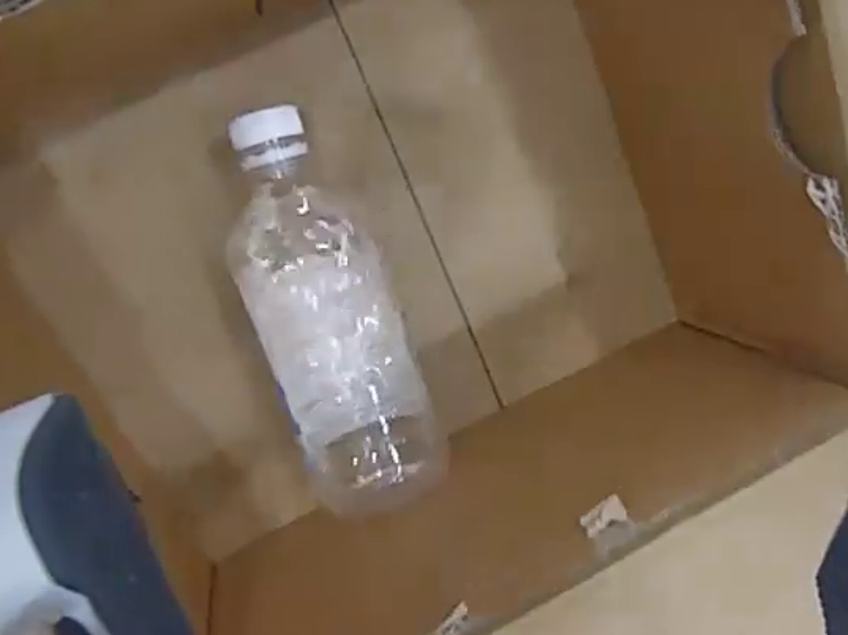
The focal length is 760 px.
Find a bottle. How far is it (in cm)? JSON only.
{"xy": [303, 264], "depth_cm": 32.2}
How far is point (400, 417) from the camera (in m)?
0.349
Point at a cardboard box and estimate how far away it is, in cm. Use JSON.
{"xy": [689, 49], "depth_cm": 30.0}
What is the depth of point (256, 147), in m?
0.306
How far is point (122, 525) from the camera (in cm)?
10.7
